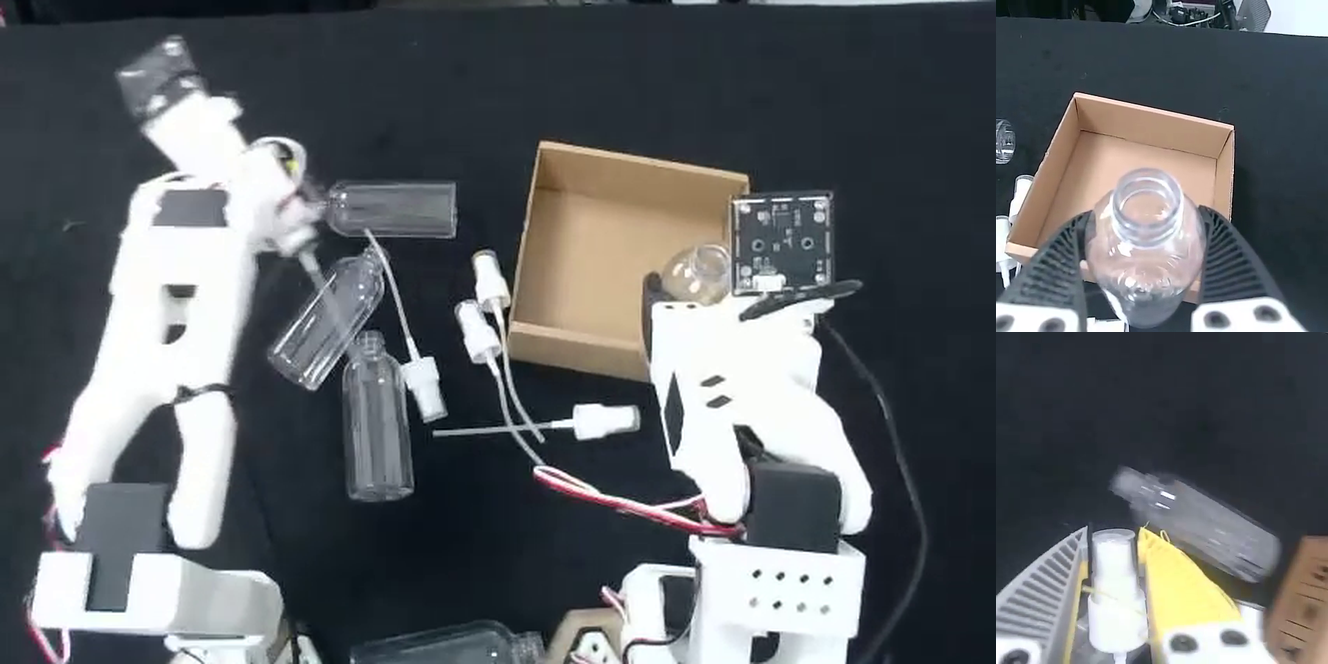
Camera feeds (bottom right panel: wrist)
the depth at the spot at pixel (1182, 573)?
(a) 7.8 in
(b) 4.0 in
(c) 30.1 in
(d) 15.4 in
b
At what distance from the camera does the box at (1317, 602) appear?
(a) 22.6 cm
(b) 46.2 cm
a
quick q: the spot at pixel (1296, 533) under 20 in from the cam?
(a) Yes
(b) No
a
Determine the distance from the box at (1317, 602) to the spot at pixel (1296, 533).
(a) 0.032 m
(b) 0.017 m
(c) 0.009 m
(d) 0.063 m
d
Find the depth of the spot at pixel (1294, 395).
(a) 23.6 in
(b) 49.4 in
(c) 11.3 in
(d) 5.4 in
c
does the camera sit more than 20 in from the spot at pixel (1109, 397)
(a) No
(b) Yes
a
